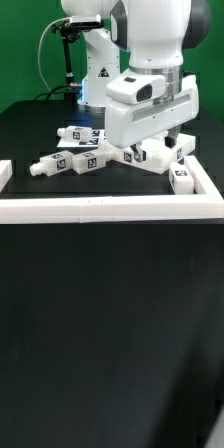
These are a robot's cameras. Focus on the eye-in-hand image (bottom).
Measured point to point, the surface at (24, 357) and the surface at (117, 412) are four centimetres apart.
Straight-line distance, the surface at (190, 396) to the surface at (78, 344): four centimetres.
The surface at (97, 410) is at a depth of fourteen centimetres.
In this image, the depth of the surface at (138, 323) is roughly thirteen centimetres.
The surface at (78, 344) lies at roughly fourteen centimetres from the camera.
